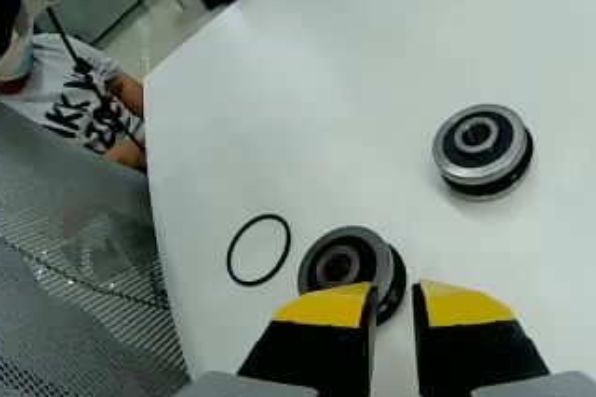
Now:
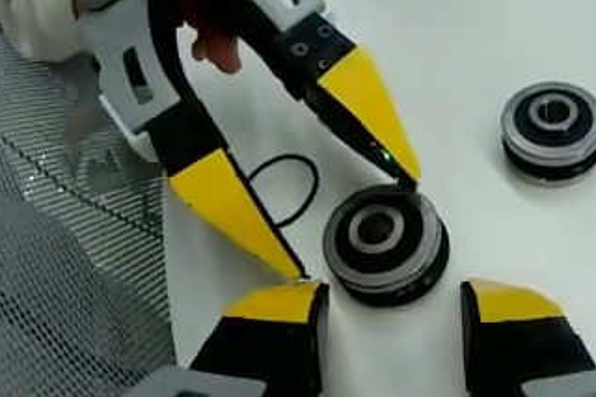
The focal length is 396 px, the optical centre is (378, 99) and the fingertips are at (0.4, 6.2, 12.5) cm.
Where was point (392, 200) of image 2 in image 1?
[348, 241]
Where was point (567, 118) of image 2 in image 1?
[489, 137]
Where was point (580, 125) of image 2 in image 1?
[502, 141]
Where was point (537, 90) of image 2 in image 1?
[460, 117]
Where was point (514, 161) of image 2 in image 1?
[450, 184]
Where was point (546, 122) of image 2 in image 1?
[471, 145]
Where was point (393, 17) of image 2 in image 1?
[332, 64]
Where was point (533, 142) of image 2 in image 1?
[462, 166]
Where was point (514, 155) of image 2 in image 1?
[449, 180]
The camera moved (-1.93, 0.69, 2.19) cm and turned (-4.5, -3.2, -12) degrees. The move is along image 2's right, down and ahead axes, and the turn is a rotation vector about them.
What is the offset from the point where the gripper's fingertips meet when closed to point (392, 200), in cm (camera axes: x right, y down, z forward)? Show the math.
Match in image 1: (348, 241)
Lens distortion: too large to triangulate
Estimated depth ≈ 13.2 cm
Right of the camera = (x - centre x) · depth / focal length = (392 - 378) · 13.2 / 396 = 0.5 cm
Down from the camera = (y - centre y) · depth / focal length = (200 - 99) · 13.2 / 396 = 3.4 cm
Offset = (right, down, depth) - fingertips = (0.5, 3.4, 13.2) - (0.4, 6.2, 12.5) = (0.1, -2.8, 0.7) cm
Between the fingers? no
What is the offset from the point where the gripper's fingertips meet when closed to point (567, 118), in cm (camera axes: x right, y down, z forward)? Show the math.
Match in image 1: (489, 137)
Lens distortion: too large to triangulate
Estimated depth ≈ 13.7 cm
Right of the camera ≈ 7.1 cm
Down from the camera ≈ 0.7 cm
Offset = (right, down, depth) - fingertips = (7.1, 0.7, 13.7) - (0.4, 6.2, 12.5) = (6.7, -5.5, 1.2) cm
Between the fingers? no
